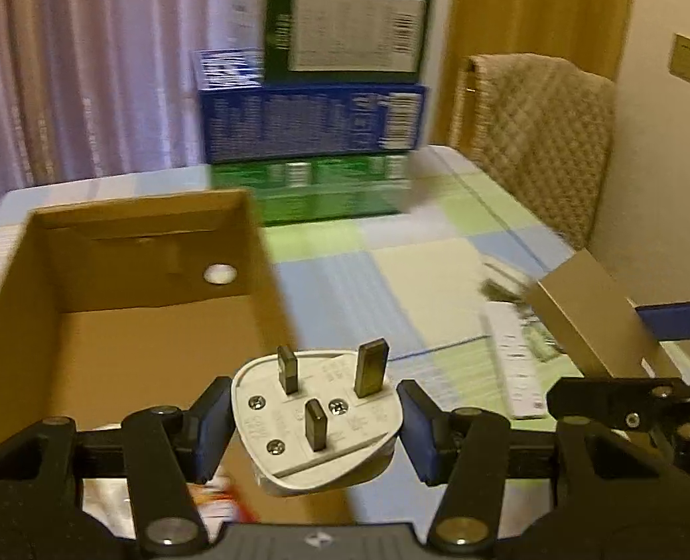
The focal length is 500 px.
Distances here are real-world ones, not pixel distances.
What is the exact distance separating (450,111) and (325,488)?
2.785 ft

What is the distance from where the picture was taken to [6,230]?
22.38 inches

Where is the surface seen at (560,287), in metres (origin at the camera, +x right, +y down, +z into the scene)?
(0.084, 0.003, 0.180)

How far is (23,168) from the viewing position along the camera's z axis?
4.366 feet

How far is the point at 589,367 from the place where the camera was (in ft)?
0.539

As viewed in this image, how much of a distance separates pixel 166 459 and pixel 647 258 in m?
1.201

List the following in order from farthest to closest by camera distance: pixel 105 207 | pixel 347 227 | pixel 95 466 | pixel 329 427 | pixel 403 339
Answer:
pixel 347 227
pixel 403 339
pixel 105 207
pixel 329 427
pixel 95 466

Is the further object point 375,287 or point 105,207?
point 375,287

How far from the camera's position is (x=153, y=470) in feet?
0.249

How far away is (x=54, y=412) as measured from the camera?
37.0 centimetres

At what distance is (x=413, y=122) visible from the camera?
607 millimetres

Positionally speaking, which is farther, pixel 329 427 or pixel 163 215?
pixel 163 215

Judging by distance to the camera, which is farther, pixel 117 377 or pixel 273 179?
pixel 273 179

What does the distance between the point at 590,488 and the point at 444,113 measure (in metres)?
0.887

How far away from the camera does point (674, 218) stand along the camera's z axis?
3.036ft

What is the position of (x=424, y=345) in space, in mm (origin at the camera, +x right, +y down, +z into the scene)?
(81, 66, 494)

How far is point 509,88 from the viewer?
822 millimetres

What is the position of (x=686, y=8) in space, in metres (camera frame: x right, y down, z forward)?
(0.732, -0.563, 0.742)

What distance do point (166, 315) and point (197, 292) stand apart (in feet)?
0.130

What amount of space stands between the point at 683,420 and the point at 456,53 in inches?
32.14

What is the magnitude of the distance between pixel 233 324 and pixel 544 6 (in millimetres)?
822

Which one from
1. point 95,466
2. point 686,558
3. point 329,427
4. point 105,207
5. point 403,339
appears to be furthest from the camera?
point 403,339

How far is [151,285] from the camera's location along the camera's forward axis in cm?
47.4
